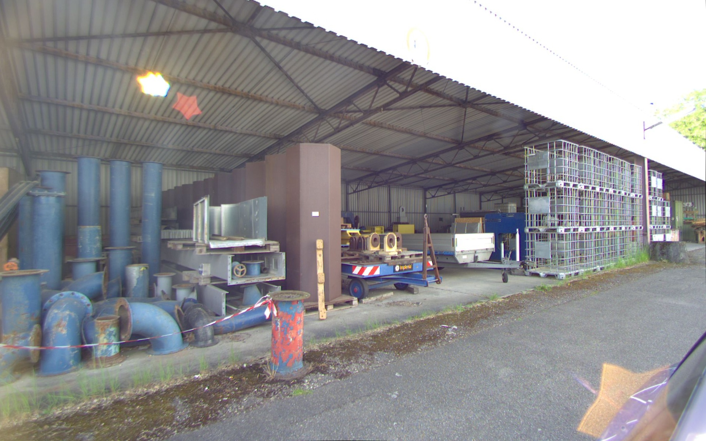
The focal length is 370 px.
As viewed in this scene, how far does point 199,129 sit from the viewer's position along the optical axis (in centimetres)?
1280

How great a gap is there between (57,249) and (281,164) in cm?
381

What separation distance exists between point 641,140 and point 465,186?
16633 millimetres

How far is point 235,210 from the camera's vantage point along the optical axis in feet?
22.2

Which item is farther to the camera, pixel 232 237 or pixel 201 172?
pixel 201 172

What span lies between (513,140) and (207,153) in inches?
550

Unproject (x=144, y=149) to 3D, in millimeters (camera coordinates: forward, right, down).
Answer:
(14526, -8114, -2566)

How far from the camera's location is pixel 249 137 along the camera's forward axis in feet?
46.6

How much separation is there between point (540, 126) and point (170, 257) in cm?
1454

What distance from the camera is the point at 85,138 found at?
12.5 metres

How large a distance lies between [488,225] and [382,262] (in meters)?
6.40

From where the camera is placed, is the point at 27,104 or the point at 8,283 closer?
the point at 8,283

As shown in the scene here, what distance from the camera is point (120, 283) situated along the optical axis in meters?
5.87

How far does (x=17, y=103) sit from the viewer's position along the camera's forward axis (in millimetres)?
9381

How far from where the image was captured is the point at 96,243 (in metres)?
5.76

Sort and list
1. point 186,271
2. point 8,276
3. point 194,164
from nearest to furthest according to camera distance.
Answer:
point 8,276 < point 186,271 < point 194,164

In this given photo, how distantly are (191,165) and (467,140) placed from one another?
1291cm

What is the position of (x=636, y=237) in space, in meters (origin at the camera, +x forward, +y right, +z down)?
(14.30, 11.28, 0.78)

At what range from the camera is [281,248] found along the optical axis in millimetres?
6727

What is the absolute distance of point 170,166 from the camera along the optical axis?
16760 mm

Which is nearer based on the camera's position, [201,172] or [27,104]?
[27,104]

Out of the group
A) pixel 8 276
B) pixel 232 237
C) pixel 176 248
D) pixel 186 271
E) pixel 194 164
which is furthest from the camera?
pixel 194 164

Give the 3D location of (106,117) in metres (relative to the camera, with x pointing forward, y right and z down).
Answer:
(11.28, -7.46, -2.95)
